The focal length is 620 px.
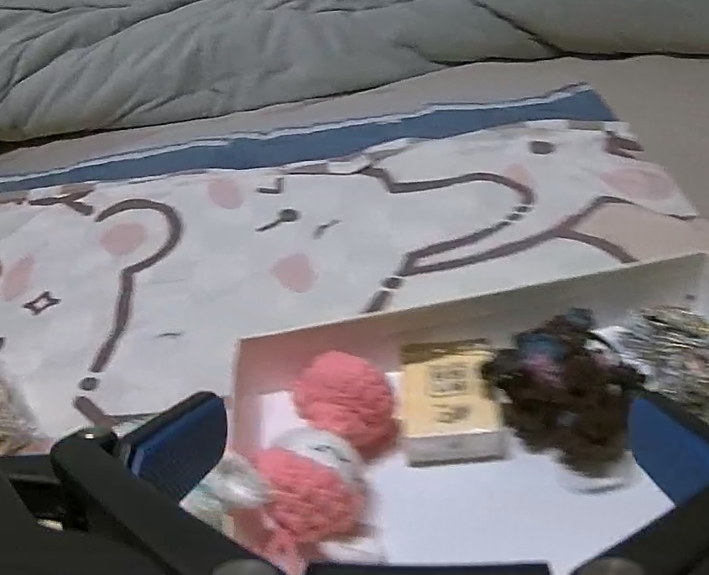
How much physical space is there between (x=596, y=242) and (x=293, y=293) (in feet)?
0.76

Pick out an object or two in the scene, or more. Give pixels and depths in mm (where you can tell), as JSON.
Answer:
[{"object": "pink crochet doll", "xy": [336, 432], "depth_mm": 321}, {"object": "dark scrunchie", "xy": [576, 399], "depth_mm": 300}, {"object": "yellow box", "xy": [450, 403], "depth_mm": 336}, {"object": "patterned hair tie", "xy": [680, 353]}]

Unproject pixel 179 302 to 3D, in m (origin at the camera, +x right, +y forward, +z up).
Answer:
(-0.134, 0.465, -0.012)

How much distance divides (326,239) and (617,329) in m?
0.24

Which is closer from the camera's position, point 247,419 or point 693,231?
point 247,419

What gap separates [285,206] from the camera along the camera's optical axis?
54.0cm

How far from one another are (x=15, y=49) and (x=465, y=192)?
0.61m

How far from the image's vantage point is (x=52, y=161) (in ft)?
2.26

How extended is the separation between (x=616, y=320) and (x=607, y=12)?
20.77 inches

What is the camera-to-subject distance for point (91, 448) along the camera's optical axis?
0.09 m

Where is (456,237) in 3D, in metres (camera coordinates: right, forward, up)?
(0.080, 0.486, 0.039)

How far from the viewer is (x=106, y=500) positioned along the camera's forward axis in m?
0.07

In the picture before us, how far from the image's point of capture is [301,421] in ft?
1.21

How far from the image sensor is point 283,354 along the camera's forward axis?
37.2cm

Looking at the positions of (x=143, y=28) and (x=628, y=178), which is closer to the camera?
(x=628, y=178)

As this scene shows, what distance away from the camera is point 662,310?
356mm

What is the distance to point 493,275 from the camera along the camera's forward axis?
0.44 meters

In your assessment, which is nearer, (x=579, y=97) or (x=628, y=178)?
(x=628, y=178)
